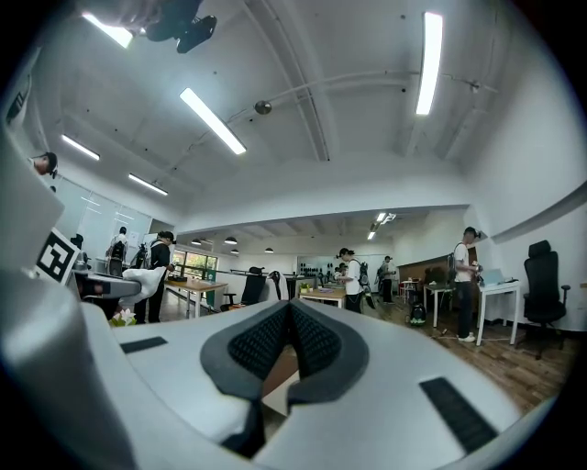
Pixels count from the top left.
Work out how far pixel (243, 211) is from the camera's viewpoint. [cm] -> 320.2 cm
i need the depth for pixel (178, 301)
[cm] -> 297.9 cm
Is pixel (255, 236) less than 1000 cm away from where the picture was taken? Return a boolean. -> true
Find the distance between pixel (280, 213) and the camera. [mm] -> 2795 mm
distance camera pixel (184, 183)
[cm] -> 383.7 cm
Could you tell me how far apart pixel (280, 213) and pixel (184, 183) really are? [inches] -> 147.4 in
